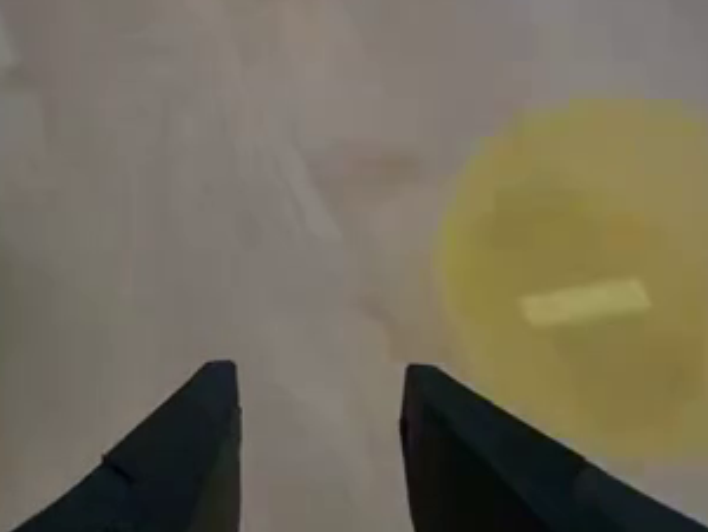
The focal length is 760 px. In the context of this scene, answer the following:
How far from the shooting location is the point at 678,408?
0.959ft

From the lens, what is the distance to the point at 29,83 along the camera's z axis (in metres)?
0.319

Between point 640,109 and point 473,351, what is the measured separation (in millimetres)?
127

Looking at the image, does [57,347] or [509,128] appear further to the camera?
[509,128]

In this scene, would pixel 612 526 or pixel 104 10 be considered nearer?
pixel 612 526

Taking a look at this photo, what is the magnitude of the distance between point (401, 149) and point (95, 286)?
0.448 feet

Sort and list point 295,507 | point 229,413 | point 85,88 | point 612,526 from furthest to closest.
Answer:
point 85,88
point 295,507
point 229,413
point 612,526

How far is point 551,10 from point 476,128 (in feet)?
0.223

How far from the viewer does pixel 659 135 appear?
330mm

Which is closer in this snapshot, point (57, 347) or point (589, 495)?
point (589, 495)

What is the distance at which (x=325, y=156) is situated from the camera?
12.51 inches

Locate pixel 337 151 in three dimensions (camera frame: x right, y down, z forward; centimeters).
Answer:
(-0.8, -4.7, 31.9)

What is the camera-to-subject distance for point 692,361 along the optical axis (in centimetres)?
29.6

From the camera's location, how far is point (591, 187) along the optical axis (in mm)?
319

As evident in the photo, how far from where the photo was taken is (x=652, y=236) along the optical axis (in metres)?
0.311

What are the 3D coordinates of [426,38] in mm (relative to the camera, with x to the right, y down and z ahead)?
(30, -98, 339)

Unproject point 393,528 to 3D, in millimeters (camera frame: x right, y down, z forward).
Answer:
(13, 92, 274)

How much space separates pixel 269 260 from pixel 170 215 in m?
0.045

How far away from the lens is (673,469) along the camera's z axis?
0.946 ft

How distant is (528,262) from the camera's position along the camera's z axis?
1.005ft

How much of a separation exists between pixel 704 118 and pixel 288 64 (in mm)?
172

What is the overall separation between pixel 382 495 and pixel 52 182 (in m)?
0.181

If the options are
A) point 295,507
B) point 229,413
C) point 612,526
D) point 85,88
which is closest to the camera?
point 612,526
